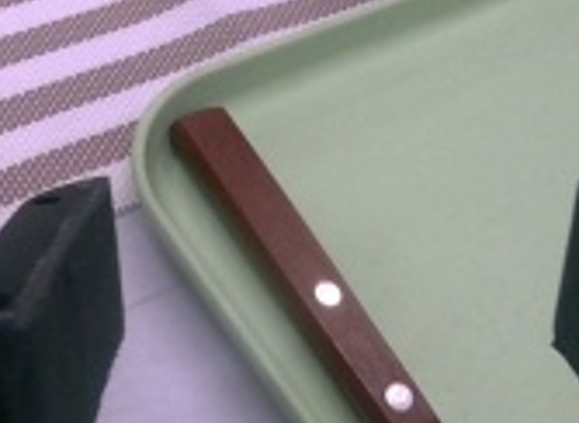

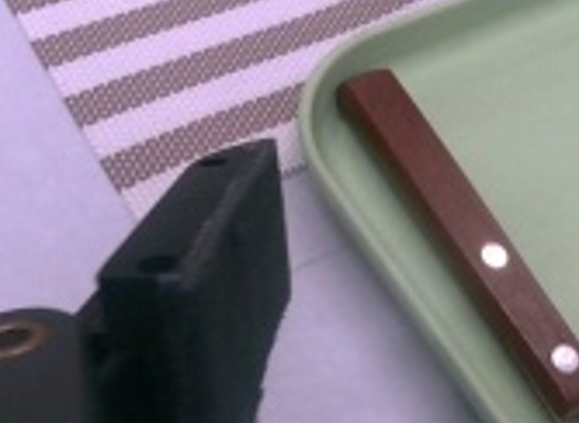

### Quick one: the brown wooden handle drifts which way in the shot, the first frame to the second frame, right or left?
Right

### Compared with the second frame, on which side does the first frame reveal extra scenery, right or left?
Right

